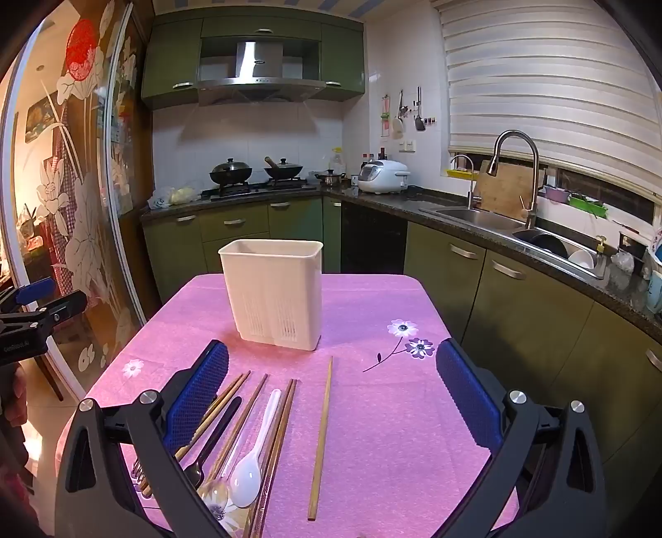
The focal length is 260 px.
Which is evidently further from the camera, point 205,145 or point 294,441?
point 205,145

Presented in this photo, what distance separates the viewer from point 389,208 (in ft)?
3.740

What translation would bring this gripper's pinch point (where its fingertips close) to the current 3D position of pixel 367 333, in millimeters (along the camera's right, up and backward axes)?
(63, -66, -291)

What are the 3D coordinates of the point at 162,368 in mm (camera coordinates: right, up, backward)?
(-265, -151, -322)

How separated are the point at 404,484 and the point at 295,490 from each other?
10.9 cm

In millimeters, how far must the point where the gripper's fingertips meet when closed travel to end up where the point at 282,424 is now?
198

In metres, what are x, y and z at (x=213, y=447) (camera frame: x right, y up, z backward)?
(-0.132, -0.198, -0.218)

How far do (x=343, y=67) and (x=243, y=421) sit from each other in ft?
7.511

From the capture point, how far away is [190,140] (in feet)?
5.473

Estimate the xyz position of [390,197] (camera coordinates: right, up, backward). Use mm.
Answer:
(359, 442, -1408)

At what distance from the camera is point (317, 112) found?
204.4 centimetres

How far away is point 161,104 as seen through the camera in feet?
4.352

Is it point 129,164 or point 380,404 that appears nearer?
point 380,404

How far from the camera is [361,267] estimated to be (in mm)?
1496

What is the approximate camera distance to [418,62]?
4.153 feet

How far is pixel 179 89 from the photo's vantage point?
46.29 inches

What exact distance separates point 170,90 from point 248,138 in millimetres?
836

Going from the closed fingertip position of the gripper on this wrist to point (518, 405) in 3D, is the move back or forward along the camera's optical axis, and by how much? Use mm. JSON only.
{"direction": "back", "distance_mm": 74}

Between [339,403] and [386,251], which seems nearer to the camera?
[339,403]

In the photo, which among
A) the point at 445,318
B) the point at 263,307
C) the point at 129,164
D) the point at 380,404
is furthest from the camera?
the point at 129,164

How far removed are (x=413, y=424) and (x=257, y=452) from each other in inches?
7.16

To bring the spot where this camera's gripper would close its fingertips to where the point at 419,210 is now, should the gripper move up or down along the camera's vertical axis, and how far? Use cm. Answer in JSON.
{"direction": "up", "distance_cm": 31.2}

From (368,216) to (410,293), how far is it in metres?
0.851

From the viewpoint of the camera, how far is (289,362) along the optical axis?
360 millimetres

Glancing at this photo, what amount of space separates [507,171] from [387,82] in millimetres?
1251

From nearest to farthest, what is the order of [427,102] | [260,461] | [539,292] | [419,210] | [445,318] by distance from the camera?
[260,461] → [539,292] → [445,318] → [419,210] → [427,102]

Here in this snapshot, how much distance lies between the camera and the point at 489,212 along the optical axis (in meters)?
1.084
